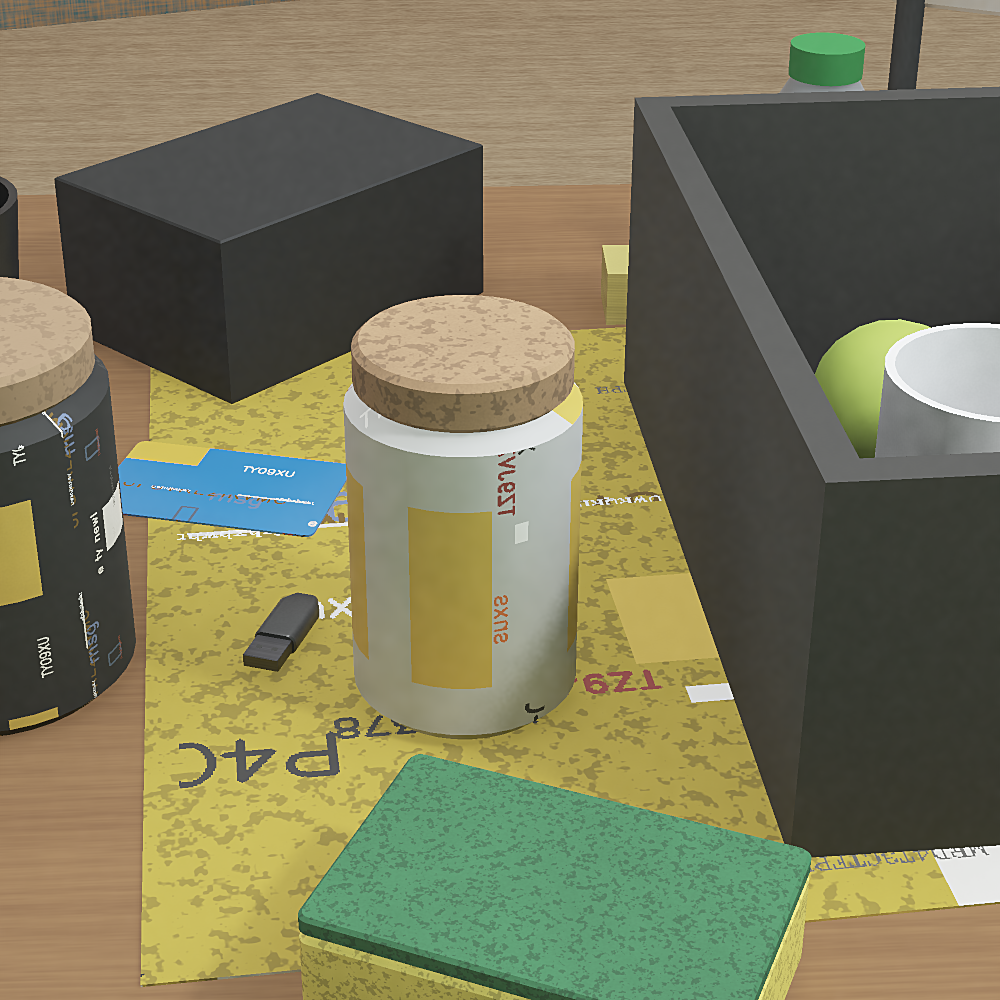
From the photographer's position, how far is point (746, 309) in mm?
590

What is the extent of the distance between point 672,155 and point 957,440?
17.0 cm

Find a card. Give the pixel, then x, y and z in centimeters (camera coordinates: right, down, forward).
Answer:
[228, 488], at (-10.0, -0.4, 73.9)

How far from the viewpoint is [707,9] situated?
4.044 meters

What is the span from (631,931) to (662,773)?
114mm

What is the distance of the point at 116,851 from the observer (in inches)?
22.14

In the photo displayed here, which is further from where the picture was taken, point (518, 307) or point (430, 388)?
point (518, 307)

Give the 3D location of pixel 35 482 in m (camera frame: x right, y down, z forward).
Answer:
(-0.132, -0.005, 0.569)

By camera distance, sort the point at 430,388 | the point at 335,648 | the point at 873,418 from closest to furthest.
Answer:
the point at 430,388
the point at 335,648
the point at 873,418

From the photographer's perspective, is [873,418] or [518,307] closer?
[518,307]

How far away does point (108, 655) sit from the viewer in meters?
0.617

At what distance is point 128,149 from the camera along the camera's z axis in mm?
3321

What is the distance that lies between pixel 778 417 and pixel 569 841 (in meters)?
0.129

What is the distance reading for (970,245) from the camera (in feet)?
2.594

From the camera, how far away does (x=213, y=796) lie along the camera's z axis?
58.3 centimetres

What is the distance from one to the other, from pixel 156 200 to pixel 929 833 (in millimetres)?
412

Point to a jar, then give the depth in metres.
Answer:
(463, 513), 0.561 metres

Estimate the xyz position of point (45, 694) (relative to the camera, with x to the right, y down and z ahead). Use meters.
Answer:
(-0.136, 0.058, 0.601)

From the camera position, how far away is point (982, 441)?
58.7cm
